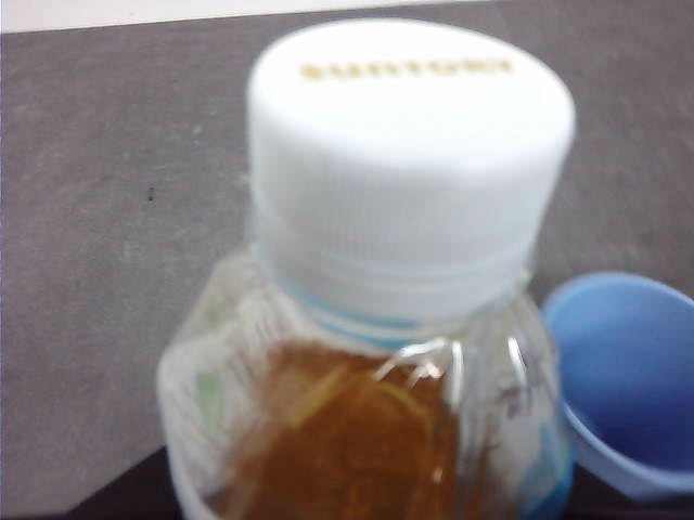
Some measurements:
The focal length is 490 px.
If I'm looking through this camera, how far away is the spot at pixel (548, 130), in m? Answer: roughly 0.461m
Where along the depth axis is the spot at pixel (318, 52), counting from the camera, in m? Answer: roughly 0.494m
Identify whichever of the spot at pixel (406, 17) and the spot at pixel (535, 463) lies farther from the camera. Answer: the spot at pixel (406, 17)
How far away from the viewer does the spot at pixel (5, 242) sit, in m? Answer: roughly 0.396m
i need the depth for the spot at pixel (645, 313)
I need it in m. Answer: roughly 0.227m
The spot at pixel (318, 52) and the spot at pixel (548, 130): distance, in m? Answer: roughly 0.236m
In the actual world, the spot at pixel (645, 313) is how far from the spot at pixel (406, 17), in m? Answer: roughly 0.486m
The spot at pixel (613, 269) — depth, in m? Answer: roughly 0.364m
